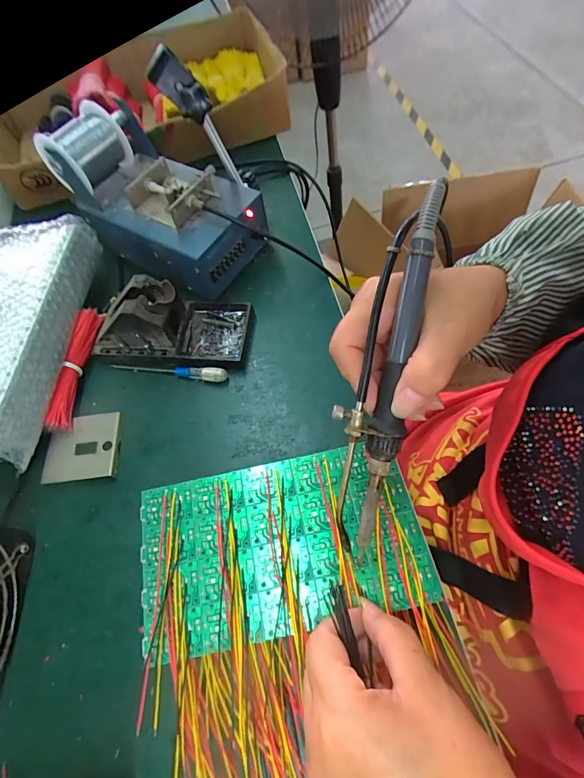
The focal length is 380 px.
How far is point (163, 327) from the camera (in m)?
0.35
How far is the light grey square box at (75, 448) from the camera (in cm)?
36.1
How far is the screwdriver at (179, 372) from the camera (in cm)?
39.0
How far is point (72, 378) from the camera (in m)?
0.38
